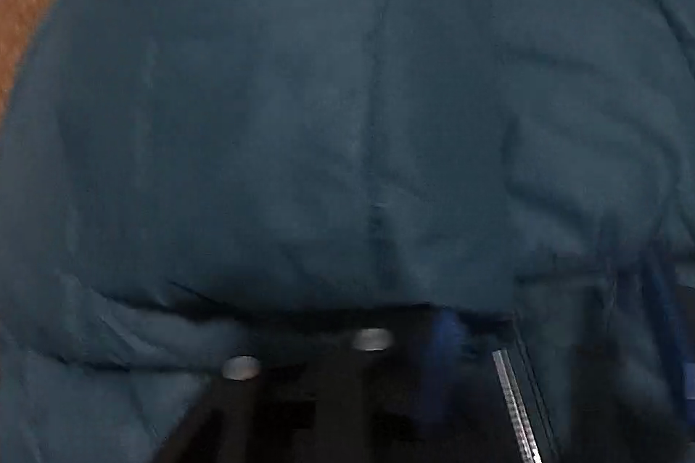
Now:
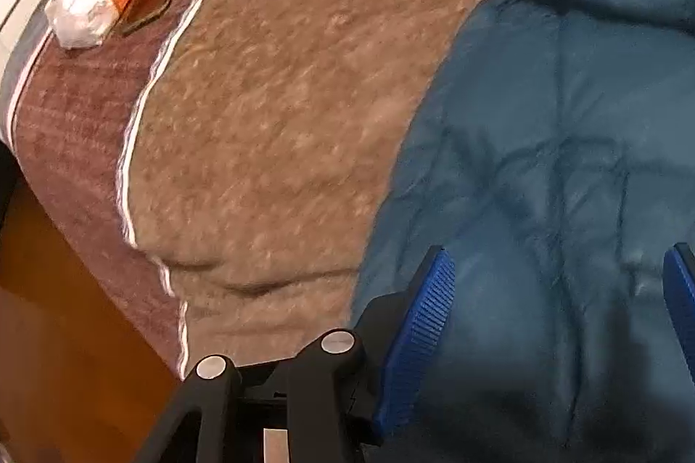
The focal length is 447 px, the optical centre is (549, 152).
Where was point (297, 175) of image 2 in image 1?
out of view
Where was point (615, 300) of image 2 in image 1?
out of view
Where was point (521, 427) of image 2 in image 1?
out of view
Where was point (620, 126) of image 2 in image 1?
out of view
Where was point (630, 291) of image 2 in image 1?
out of view
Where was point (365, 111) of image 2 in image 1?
out of view
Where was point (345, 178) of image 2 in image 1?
out of view
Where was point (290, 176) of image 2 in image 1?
out of view
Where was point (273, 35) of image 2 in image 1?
out of view
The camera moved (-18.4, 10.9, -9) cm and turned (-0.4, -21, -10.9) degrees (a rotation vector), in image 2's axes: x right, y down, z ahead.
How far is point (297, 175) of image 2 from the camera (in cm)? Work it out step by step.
In image 1: out of view, so can't triangulate
Depth by eye ≈ 19.4 cm
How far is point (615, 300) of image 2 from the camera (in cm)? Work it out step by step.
In image 1: out of view, so can't triangulate
Depth by eye ≈ 14.9 cm
